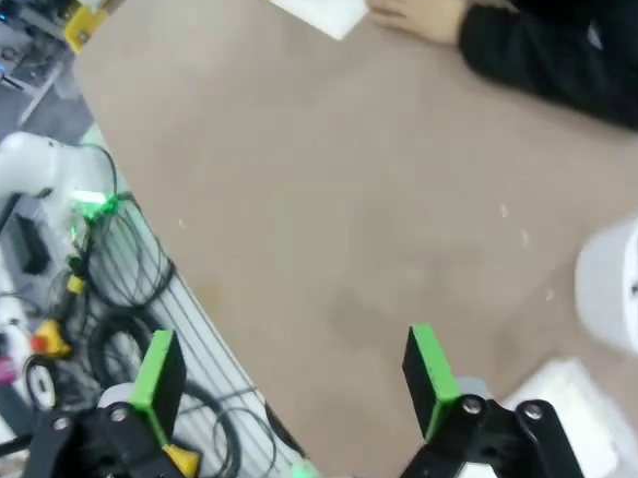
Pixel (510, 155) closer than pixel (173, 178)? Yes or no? yes
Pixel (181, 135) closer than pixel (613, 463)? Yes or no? no
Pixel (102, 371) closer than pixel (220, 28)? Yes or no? no
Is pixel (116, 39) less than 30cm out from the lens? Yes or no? no
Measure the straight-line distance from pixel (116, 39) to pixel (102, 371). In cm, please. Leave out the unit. 66.3
